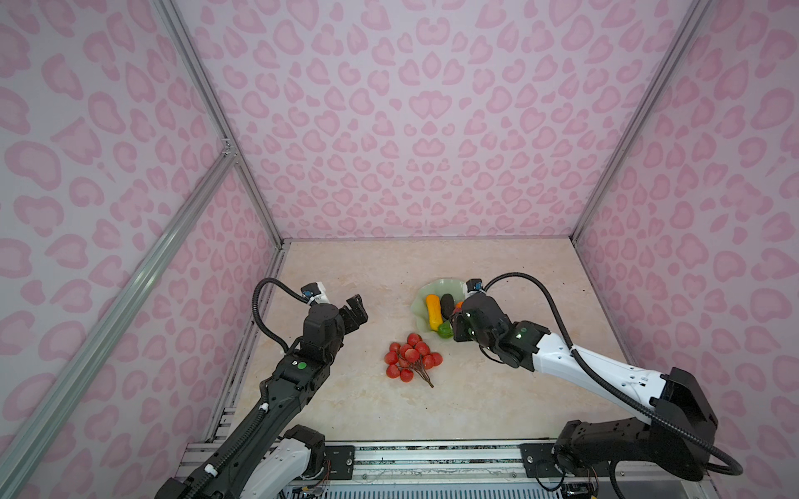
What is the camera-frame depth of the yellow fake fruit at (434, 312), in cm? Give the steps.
Physical span ≈ 11.5 cm
Opposite edges: (432, 294), (437, 329)
Span in the image = √((437 − 432)² + (329 − 294)²) = 35 px
Focal length ≈ 310 px
Depth = focal length × physical span ÷ span in the image = 310 × 11.5 ÷ 35 = 101.9 cm
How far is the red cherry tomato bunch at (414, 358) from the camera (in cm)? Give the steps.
Physical span ≈ 13.4 cm
Opposite edges: (408, 382), (419, 334)
Span in the image = √((419 − 408)² + (382 − 334)²) = 49 px
Depth = focal length × physical span ÷ span in the image = 310 × 13.4 ÷ 49 = 84.8 cm
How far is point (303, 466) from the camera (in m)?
0.622
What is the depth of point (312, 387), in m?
0.560
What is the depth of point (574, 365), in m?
0.505
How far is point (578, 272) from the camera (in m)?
1.132
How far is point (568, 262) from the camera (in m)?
1.168
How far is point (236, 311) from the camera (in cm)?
101.1
